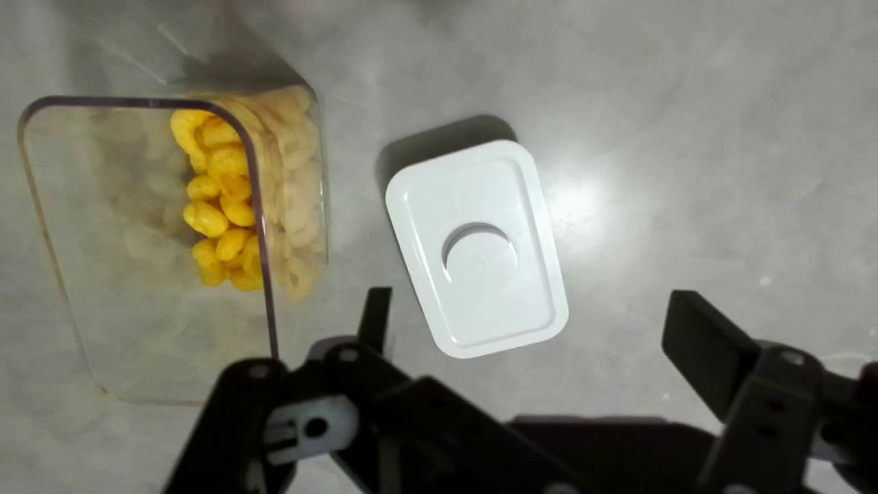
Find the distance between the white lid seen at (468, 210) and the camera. 37.7 centimeters
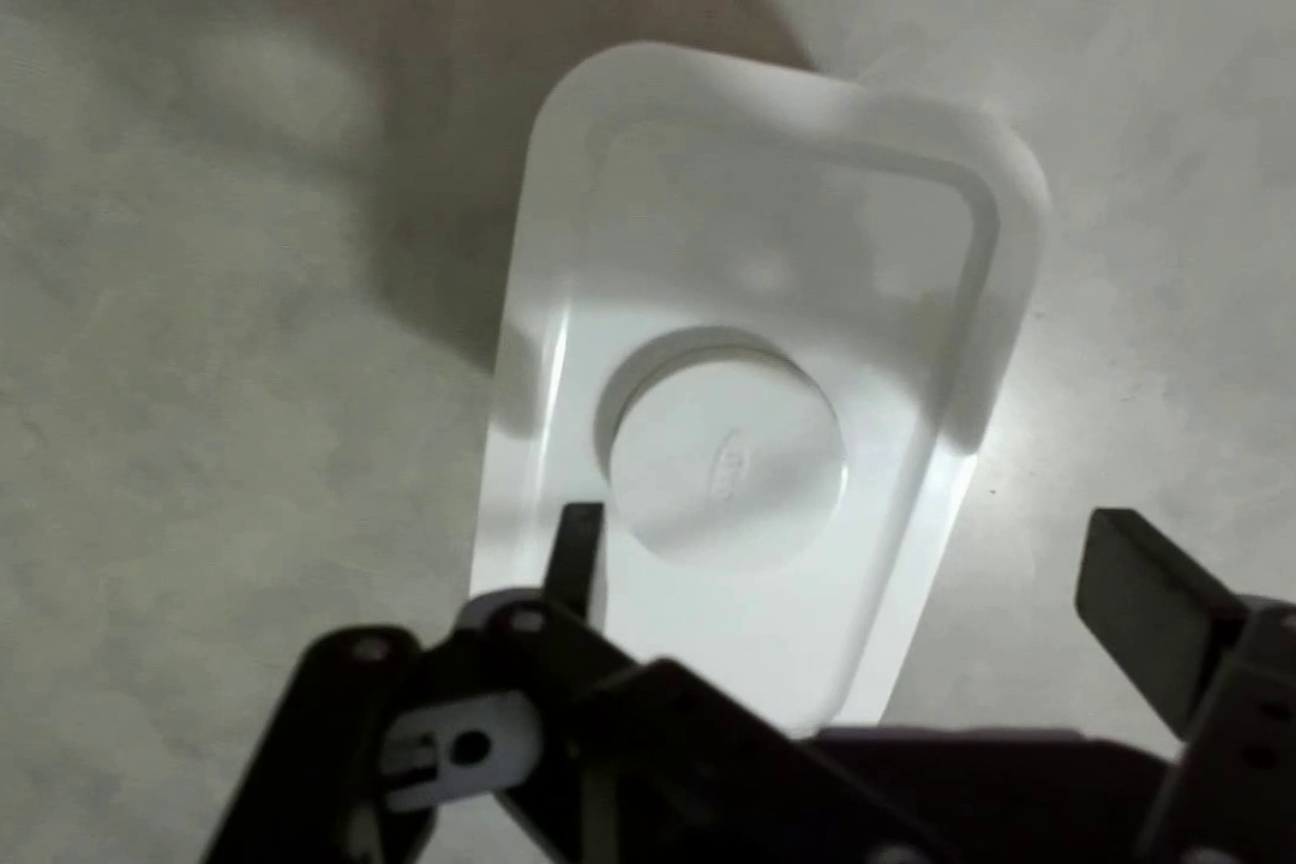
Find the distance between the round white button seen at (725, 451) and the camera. 18.9 centimeters
